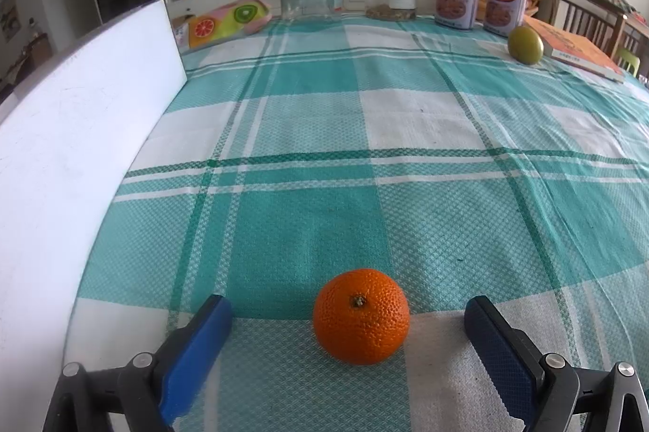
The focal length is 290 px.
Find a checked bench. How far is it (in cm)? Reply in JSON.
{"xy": [444, 132], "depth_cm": 18.4}
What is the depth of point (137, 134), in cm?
18.2
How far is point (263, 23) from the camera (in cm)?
32.4
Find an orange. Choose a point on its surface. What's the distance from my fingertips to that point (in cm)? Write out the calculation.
Where the fingertips would meet: at (345, 293), depth ~ 13.1 cm
Orange: at (362, 316), depth ~ 9.0 cm
Forward = object depth - fingertip depth = 9.0 - 13.1 = -4.1 cm
Right of the fingertips ~ 0.5 cm
Down from the fingertips ~ -0.3 cm
Total distance = sqrt(forward**2 + right**2 + down**2) = sqrt((-4.1)**2 + 0.5**2 + (-0.3)**2) = 4.1 cm
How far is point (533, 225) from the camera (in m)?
0.137
